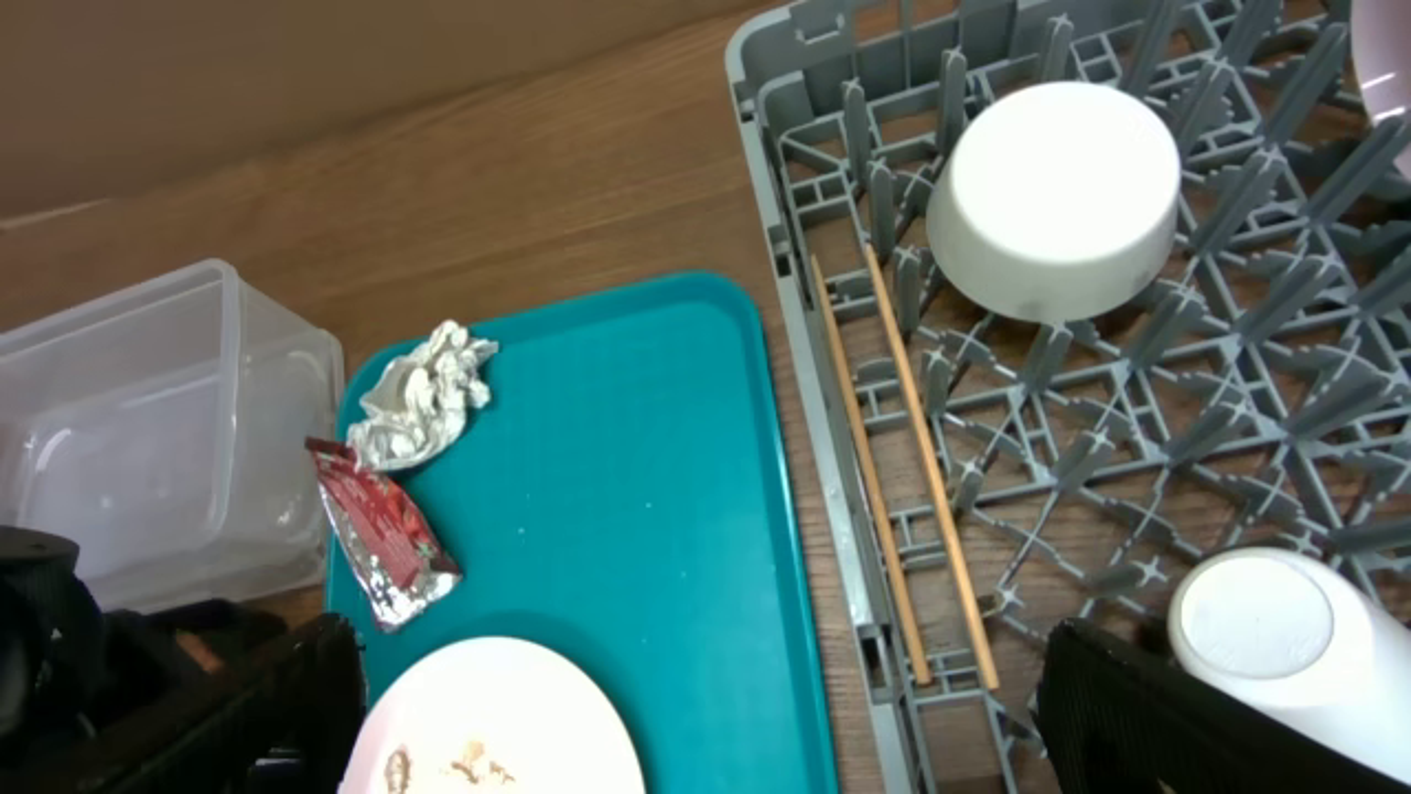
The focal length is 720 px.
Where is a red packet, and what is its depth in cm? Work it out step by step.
Location: (404, 565)
Opposite edges: (347, 445), (424, 609)
Apparent span = √((424 - 347)² + (609 - 445)²) = 181 px
True span ≈ 11.6 cm
Distance from the camera = focal length × true span / apparent span = 720 × 11.6 / 181 = 46.1 cm
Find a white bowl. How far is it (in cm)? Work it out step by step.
Location: (1050, 210)
Opposite edges: (1052, 84), (1052, 320)
Apparent span = 320 - 84 = 236 px
True span ≈ 11.3 cm
Distance from the camera = focal length × true span / apparent span = 720 × 11.3 / 236 = 34.5 cm
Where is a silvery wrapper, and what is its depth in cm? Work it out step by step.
Location: (428, 389)
Opposite edges: (369, 466), (474, 339)
Apparent span = √((474 - 369)² + (466 - 339)²) = 165 px
True span ≈ 10.5 cm
Distance from the camera = focal length × true span / apparent span = 720 × 10.5 / 165 = 45.8 cm
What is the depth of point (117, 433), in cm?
57.3
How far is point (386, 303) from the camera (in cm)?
54.4
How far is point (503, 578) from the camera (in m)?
0.44
